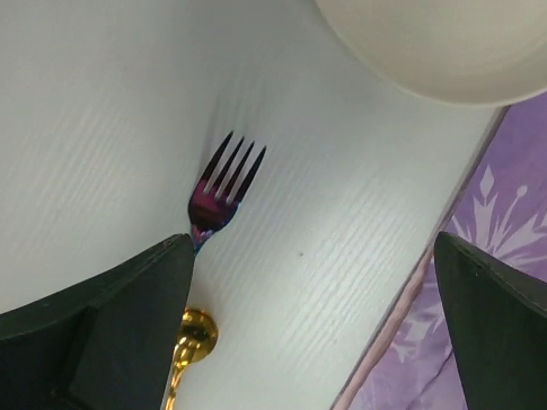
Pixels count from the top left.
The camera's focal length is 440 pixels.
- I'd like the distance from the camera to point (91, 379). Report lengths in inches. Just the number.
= 3.5
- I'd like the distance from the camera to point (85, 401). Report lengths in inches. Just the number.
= 3.4
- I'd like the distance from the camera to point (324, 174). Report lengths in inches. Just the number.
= 10.0
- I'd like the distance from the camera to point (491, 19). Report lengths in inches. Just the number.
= 9.3
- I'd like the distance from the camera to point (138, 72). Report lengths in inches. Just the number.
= 9.1
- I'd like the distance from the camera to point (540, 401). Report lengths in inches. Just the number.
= 3.0
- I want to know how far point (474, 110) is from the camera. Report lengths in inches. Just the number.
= 9.9
